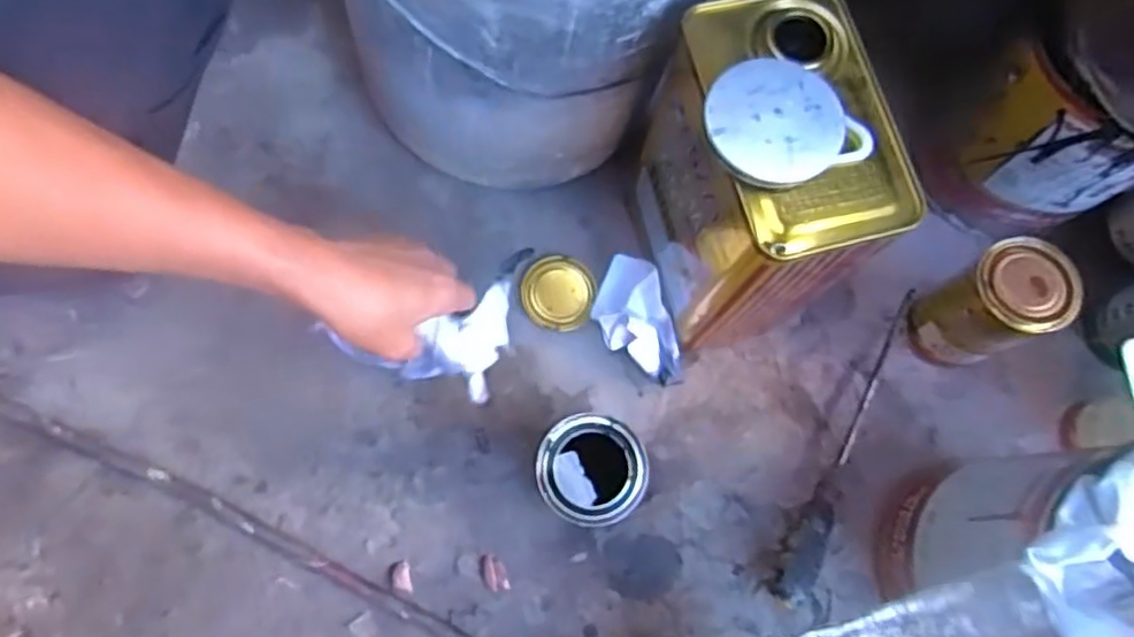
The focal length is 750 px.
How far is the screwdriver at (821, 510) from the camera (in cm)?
63.7
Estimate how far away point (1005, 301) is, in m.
0.577
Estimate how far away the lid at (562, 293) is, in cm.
65.6
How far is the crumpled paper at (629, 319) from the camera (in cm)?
63.1
